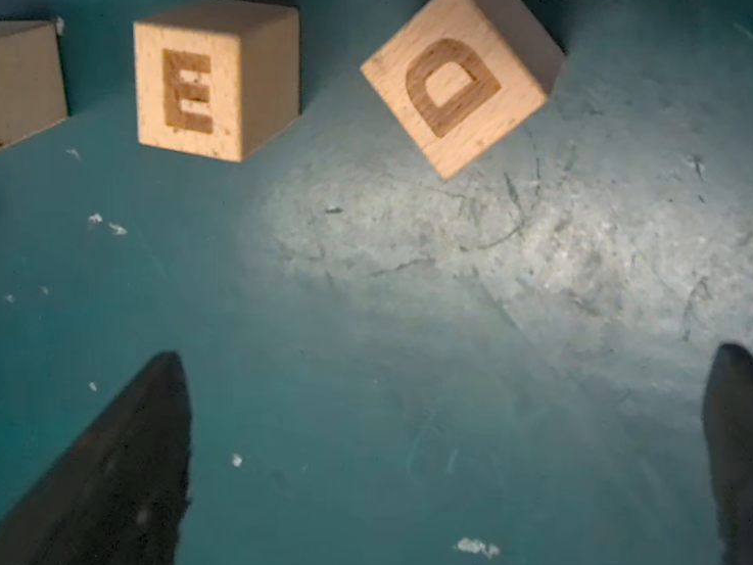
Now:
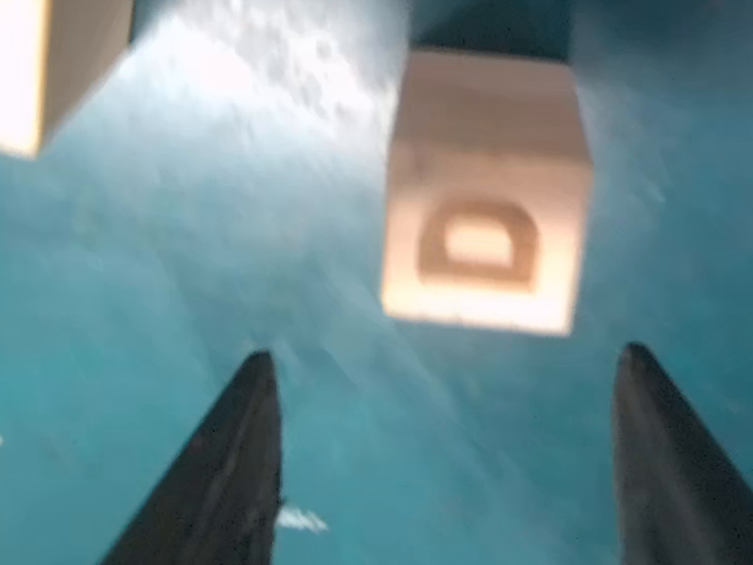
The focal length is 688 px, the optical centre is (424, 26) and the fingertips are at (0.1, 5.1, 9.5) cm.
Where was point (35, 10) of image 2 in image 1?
[233, 65]
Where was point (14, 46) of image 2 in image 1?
[224, 88]
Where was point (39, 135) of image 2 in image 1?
[242, 148]
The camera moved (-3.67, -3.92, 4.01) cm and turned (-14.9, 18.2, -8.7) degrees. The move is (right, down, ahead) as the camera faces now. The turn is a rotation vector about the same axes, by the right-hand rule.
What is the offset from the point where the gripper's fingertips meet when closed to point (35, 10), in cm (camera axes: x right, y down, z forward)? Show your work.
In image 1: (233, 65)
Lens distortion: small
Corrected for the turn = (233, 65) rotated by (14.9, -18.2, 8.7) degrees = (-35, -180)
Disparity in y = -180 − 10 = -190 px
Pixels from centre = -180 − 26 = -206 px
Depth = (focal length × move down − pixels from centre × move ahead) ÷ disparity = (688 × (-3.92) − (-206) × 4.01) ÷ (-190) = (-2696.96 − (-826.06)) ÷ (-190) = -1870.9 ÷ (-190) = 9.8 cm
Right of the camera = (x − centre x) × depth ÷ focal length = (35 − 424) × 9.8 ÷ 688 = -5.5 cm
Down from the camera = (y − centre y) × depth ÷ focal length = (10 − 26) × 9.8 ÷ 688 = -0.2 cm
From the fingertips = (right, down, depth) − fingertips = (-5.5, -0.2, 9.8) − (0.1, 5.1, 9.5) = (-5.6, -5.3, 0.3) cm
If I closed now, would that point be between the fingertips? no
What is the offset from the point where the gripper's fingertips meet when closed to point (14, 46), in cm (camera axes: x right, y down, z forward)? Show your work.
In image 1: (224, 88)
Lens distortion: small
Corrected for the turn = (224, 88) rotated by (14.9, -18.2, 8.7) degrees = (-48, -154)
Disparity in y = -154 − 46 = -200 px
Pixels from centre = -154 − 26 = -180 px
Depth = (focal length × move down − pixels from centre × move ahead) ÷ disparity = (688 × (-3.92) − (-180) × 4.01) ÷ (-200) = (-2696.96 − (-721.8)) ÷ (-200) = -1975.16 ÷ (-200) = 9.9 cm
Right of the camera = (x − centre x) × depth ÷ focal length = (14 − 424) × 9.9 ÷ 688 = -5.9 cm
Down from the camera = (y − centre y) × depth ÷ focal length = (46 − 26) × 9.9 ÷ 688 = 0.3 cm
From the fingertips = (right, down, depth) − fingertips = (-5.9, 0.3, 9.9) − (0.1, 5.1, 9.5) = (-6.0, -4.8, 0.4) cm
If I closed now, would that point be between the fingertips? no
